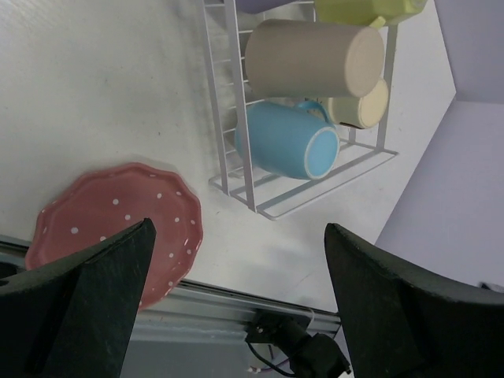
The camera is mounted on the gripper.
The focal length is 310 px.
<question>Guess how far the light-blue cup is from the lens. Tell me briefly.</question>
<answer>314 millimetres from the camera.</answer>
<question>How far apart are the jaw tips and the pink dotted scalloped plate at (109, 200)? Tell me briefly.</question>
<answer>About 244 millimetres.</answer>
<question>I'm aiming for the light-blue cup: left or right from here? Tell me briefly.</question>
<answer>Right, I think.</answer>
